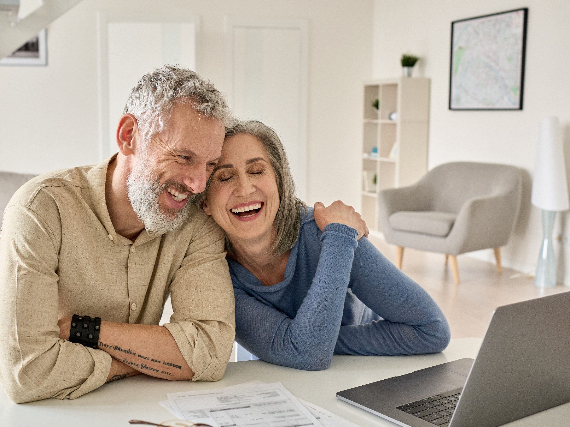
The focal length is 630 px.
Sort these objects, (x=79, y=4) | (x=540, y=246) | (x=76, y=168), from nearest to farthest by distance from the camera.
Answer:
(x=76, y=168) < (x=540, y=246) < (x=79, y=4)

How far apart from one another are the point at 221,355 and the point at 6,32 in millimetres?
3813

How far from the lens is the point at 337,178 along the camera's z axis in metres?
7.72

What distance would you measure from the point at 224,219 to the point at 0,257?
52 centimetres

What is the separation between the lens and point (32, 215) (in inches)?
50.9

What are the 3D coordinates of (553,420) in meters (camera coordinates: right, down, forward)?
(0.48, 0.37, 1.16)

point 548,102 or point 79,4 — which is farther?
point 79,4

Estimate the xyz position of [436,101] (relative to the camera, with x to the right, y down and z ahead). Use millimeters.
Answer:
(1537, -1141, 6501)

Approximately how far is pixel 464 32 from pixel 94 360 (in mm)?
5520

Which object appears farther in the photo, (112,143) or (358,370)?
(112,143)

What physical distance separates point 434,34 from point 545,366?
579 centimetres

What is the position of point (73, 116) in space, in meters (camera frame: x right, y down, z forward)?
(-2.27, -1.05, 6.65)

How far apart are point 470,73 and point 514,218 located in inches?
59.2

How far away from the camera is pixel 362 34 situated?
25.0 feet

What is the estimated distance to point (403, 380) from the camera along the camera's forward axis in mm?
1302

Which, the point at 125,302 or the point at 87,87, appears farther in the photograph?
the point at 87,87

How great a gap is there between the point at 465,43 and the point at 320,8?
2.10 metres

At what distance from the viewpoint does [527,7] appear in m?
5.31

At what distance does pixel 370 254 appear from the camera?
1.52 m

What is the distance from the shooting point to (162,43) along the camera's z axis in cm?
667

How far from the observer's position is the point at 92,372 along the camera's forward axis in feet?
4.04

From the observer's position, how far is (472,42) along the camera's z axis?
19.3ft

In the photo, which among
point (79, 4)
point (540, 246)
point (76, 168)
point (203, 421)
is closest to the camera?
point (203, 421)
